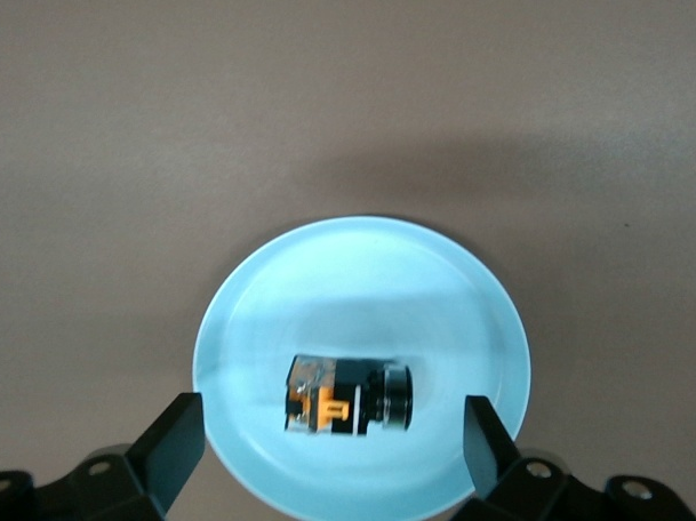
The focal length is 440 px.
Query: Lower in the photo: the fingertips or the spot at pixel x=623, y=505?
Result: In the photo, the spot at pixel x=623, y=505 appears lower than the fingertips.
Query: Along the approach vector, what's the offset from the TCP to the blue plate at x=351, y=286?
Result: Looks like 3 inches.
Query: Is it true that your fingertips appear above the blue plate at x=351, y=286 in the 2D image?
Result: No.
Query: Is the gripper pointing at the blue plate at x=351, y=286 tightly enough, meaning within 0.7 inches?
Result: No.
